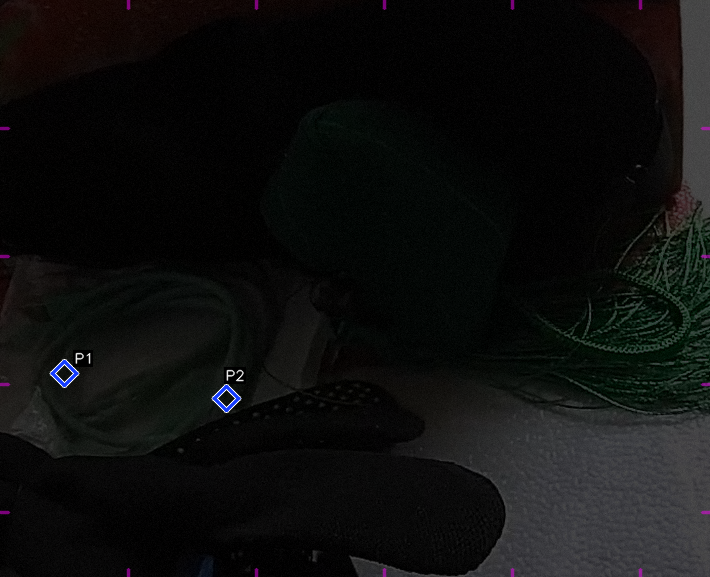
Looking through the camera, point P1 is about 26 centimetres away.
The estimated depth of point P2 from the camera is 23 centimetres.
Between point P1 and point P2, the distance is 7 centimetres.
